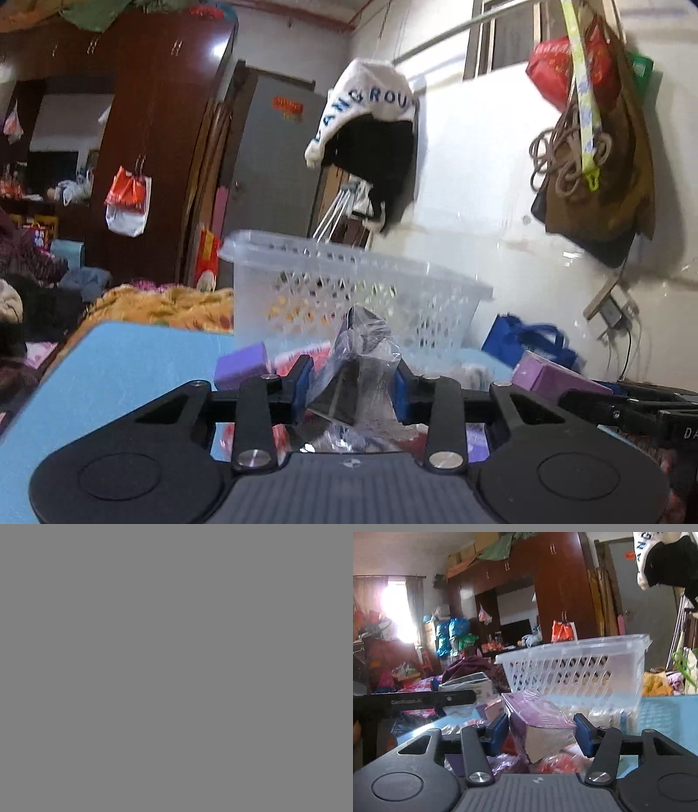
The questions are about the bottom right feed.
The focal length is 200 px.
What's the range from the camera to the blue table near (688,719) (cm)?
23.3 centimeters
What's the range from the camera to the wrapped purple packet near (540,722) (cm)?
11.9 centimeters
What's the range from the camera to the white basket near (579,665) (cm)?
28.3 centimeters
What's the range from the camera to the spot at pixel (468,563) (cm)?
318.2 centimeters
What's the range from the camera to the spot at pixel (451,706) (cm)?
23.2 centimeters
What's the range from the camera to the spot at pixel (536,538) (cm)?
242.1 centimeters
